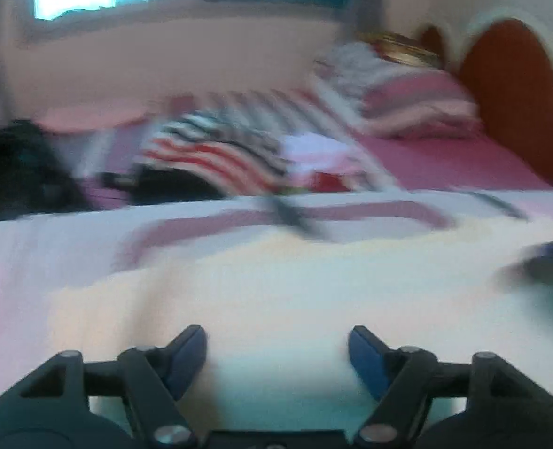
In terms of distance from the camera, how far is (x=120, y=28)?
50.66 inches

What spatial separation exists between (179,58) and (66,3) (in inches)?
26.60

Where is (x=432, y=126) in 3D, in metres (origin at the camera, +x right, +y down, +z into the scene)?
(0.571, -0.370, 1.160)

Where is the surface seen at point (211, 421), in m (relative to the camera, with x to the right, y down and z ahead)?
(-0.026, 0.076, 0.119)

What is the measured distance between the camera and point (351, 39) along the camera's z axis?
154.7 centimetres

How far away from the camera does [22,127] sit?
1.800 feet

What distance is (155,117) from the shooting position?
1254 mm

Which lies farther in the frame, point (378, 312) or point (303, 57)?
point (303, 57)

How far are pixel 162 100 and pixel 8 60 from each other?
2.724 ft

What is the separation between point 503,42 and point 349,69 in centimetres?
69.8

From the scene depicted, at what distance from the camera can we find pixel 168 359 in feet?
0.350

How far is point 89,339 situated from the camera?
0.144 m

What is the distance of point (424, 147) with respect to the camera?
1138 millimetres

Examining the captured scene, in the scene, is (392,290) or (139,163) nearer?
(392,290)

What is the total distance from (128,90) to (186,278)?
1.554m

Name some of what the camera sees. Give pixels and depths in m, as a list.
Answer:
- bed (450,158): 1.080 m

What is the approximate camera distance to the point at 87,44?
49.77 inches

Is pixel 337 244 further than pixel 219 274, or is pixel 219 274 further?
pixel 337 244
